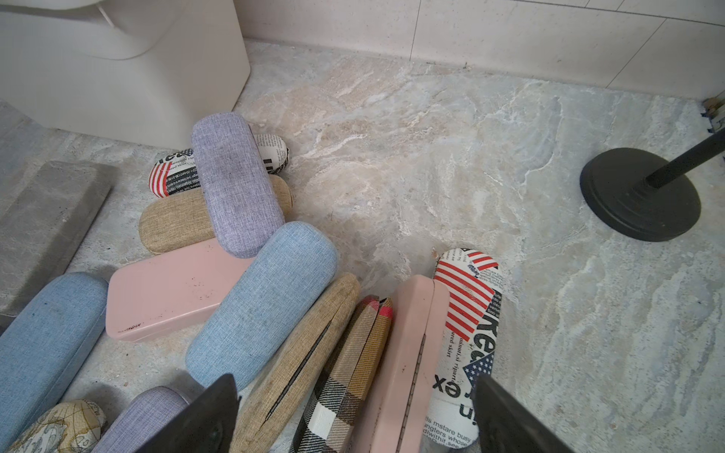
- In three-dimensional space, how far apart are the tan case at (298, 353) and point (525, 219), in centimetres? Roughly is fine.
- 28 centimetres
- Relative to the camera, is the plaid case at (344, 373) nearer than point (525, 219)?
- yes
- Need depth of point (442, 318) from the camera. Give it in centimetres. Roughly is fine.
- 19 centimetres
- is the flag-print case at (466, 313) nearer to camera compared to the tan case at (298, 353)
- no
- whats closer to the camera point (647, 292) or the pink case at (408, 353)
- the pink case at (408, 353)
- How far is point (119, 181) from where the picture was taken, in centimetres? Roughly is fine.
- 33 centimetres
